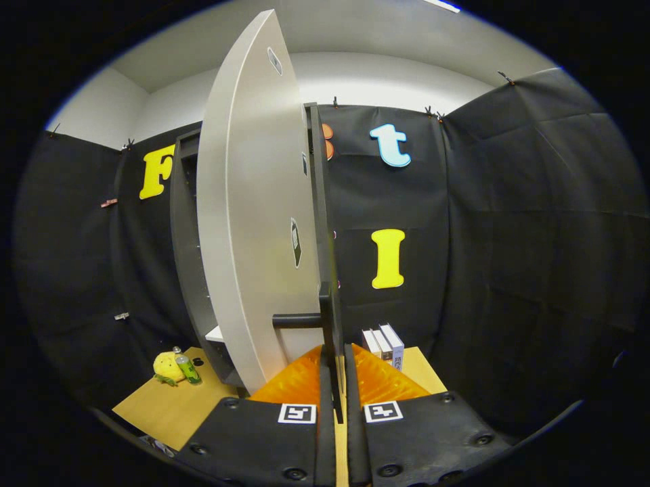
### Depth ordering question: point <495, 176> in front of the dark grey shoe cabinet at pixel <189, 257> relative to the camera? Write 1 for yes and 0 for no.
0

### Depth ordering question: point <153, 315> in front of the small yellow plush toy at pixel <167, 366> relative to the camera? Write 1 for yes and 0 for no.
0

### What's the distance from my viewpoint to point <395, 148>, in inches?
Depth: 36.3 inches.

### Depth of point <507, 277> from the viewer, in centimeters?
It's 63.9 centimeters away.

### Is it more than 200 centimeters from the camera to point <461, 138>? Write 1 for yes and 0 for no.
0

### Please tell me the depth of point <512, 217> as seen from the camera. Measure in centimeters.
Point <512, 217> sits about 60.3 centimeters away.

